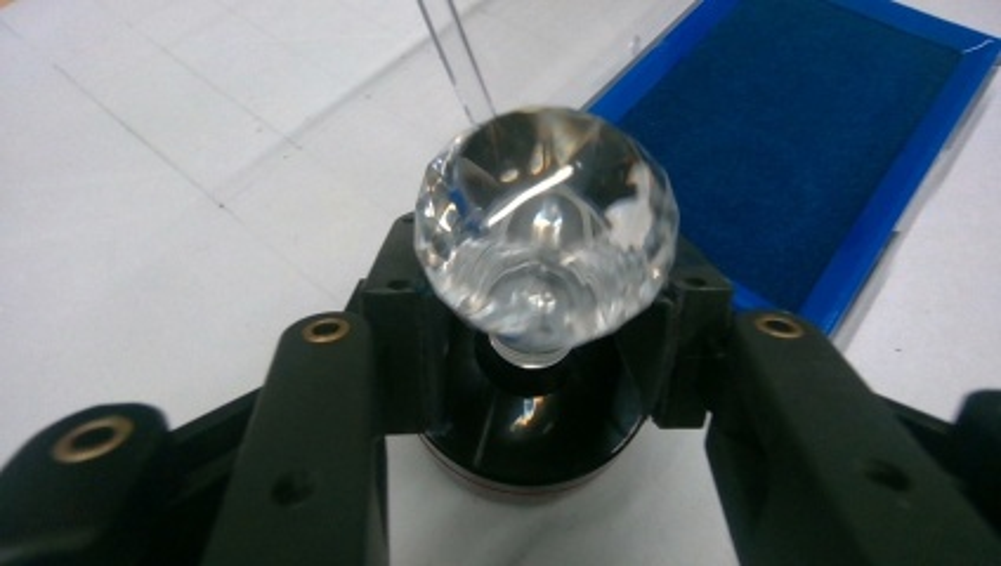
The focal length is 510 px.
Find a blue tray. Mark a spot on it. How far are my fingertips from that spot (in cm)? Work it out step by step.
Where the fingertips would meet: at (523, 261), depth ≈ 10.8 cm
Blue tray: at (794, 100), depth ≈ 14.9 cm
Ahead = object depth - fingertip depth = 14.9 - 10.8 = 4.1 cm
Right of the fingertips ≈ 8.1 cm
Down from the fingertips ≈ -4.9 cm
Total distance = sqrt(ahead^2 + right^2 + down^2) = sqrt(4.1^2 + 8.1^2 + (-4.9)^2) = 10.3 cm
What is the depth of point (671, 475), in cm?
11.5
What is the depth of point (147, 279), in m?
0.143
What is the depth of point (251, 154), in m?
0.164
